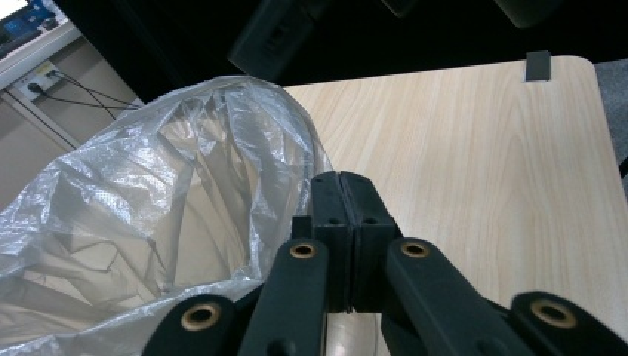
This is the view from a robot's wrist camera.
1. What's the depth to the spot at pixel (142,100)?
I'd say 1.484 metres.
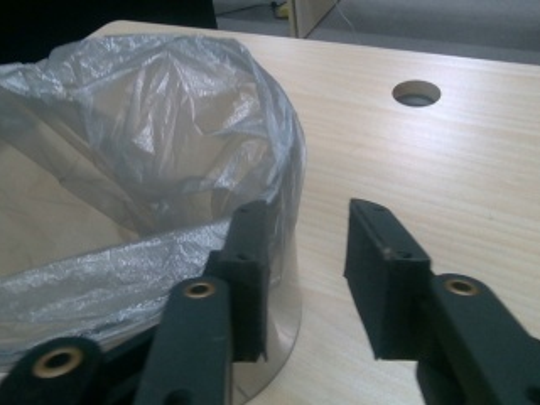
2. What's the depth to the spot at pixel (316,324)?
I'd say 0.250 metres.
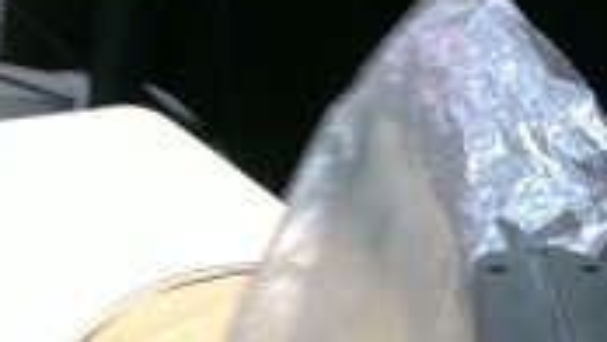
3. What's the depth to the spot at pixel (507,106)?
I'd say 0.150 metres.
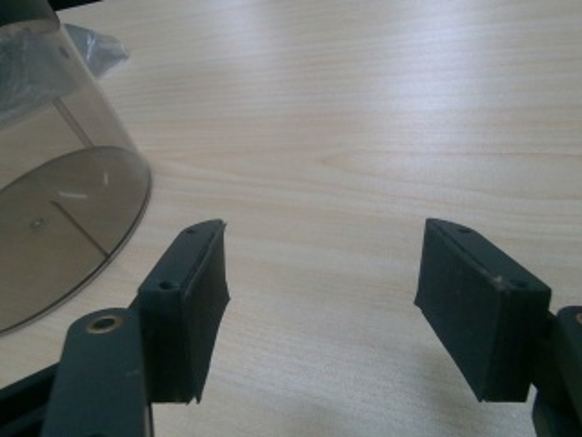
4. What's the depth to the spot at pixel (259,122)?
I'd say 0.240 metres.
